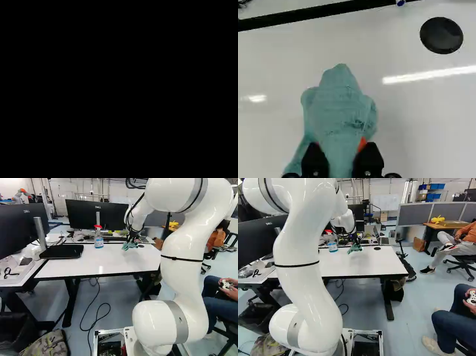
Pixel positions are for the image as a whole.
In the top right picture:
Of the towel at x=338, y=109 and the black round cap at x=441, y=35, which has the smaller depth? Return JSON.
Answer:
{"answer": "towel"}
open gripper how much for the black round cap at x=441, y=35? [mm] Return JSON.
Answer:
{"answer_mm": 92}
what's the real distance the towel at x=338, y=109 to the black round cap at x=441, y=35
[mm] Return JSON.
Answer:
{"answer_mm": 333}
